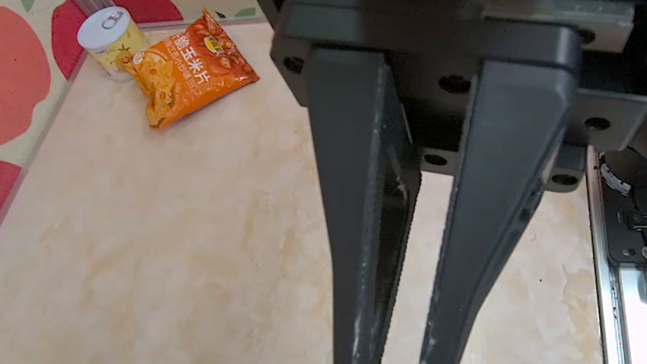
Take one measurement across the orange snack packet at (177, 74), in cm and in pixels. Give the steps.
Actual span: about 13.0 cm
Edges: (145, 93), (234, 43)
Apparent span = sqrt((234 - 145)^2 + (93 - 43)^2) = 102 px
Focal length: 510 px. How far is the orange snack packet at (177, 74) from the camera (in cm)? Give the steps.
Depth = focal length * actual span / apparent span = 510 * 13.0 / 102 = 65.0 cm
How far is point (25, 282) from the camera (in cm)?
58.8
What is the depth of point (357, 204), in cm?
11.3
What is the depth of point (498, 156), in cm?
10.6
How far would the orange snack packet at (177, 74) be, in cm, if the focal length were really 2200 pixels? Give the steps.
Depth = focal length * actual span / apparent span = 2200 * 13.0 / 102 = 280.4 cm
